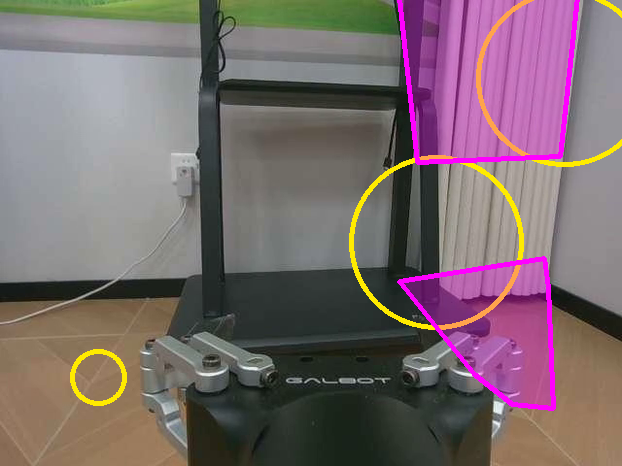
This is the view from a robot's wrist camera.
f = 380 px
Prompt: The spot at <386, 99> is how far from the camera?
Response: around 35.0 inches

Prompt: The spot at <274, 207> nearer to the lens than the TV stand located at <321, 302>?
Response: nope

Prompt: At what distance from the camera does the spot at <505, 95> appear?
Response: around 40.0 inches

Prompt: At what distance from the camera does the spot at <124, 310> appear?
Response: around 42.0 inches

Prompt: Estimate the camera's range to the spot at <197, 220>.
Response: around 43.3 inches

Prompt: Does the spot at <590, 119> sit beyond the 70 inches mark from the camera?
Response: nope

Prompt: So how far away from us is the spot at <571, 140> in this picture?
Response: around 42.4 inches

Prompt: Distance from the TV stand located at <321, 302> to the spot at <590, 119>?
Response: around 34.7 inches

